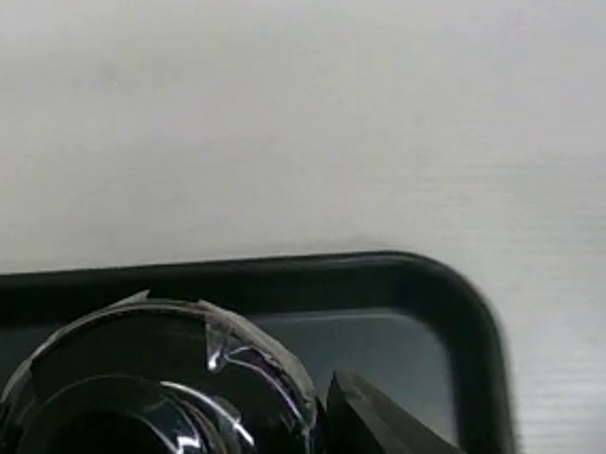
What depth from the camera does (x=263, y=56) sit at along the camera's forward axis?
0.375m

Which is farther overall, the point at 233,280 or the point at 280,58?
the point at 280,58

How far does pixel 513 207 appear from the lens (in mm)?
343

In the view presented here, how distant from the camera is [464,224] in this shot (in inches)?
13.40

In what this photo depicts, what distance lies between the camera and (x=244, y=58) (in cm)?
37.4

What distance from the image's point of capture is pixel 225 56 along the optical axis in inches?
14.78

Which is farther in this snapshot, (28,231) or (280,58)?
(280,58)

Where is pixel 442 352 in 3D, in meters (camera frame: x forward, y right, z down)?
(0.319, 0.051, 0.047)

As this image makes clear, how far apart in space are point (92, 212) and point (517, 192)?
0.172m

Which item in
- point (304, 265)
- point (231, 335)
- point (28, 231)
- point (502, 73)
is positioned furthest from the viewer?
point (502, 73)

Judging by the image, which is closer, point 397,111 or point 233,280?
point 233,280

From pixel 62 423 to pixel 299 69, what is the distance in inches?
11.11

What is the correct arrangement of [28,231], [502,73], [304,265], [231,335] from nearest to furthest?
1. [231,335]
2. [304,265]
3. [28,231]
4. [502,73]

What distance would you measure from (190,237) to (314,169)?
58 mm

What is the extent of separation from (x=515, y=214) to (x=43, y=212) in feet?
0.629

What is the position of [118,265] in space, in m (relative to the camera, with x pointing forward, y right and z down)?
(0.337, -0.076, 0.016)

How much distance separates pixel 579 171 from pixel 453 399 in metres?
0.106

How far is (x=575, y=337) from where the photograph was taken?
0.322 m

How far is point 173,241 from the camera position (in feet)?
1.118

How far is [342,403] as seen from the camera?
0.134 m

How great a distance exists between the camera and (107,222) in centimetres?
34.5

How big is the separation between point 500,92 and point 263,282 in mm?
131

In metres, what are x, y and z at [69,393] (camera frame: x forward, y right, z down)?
(0.109, -0.031, 0.022)
